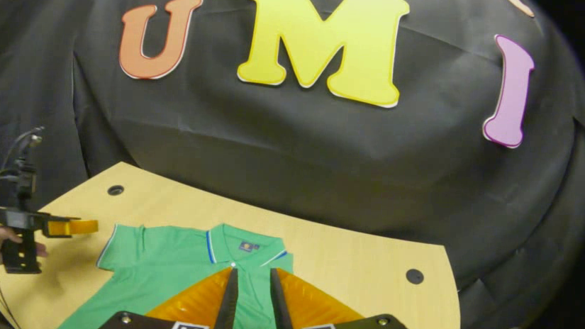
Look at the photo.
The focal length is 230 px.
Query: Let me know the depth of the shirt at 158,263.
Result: Roughly 13.7 inches.
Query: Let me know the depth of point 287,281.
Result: It's about 4.9 inches away.
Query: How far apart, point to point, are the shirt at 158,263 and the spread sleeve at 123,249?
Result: It's about 3.6 inches.
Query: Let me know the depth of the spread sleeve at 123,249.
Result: Looks like 13.6 inches.
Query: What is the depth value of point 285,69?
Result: It's about 18.4 inches away.
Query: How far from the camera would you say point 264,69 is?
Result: Maybe 18.7 inches.
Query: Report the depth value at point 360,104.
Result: 18.0 inches or so.
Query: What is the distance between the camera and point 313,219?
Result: It's about 23.8 inches away.
